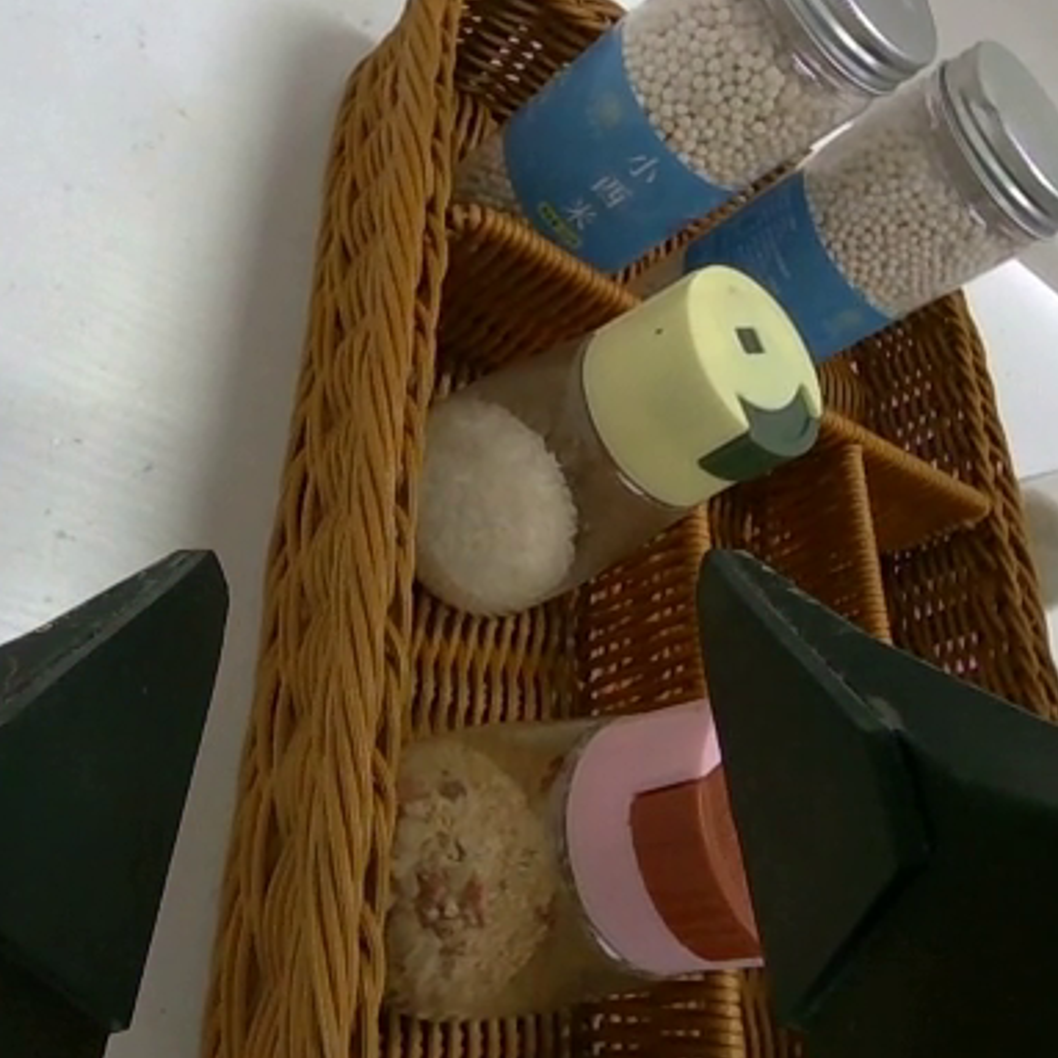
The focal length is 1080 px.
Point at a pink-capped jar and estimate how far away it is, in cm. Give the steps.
Location: (562, 860)
Edges: (544, 725), (576, 1002)
Apparent size = sqrt((576 - 544)**2 + (1002 - 725)**2) = 279 px
Actual size ~ 5.3 cm
Distance = focal length * actual size / apparent size = 1080 * 5.3 / 279 = 20.5 cm
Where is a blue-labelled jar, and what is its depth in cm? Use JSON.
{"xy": [791, 23], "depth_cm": 25.4}
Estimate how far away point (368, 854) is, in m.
0.200
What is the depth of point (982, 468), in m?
0.428
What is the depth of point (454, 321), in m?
0.322
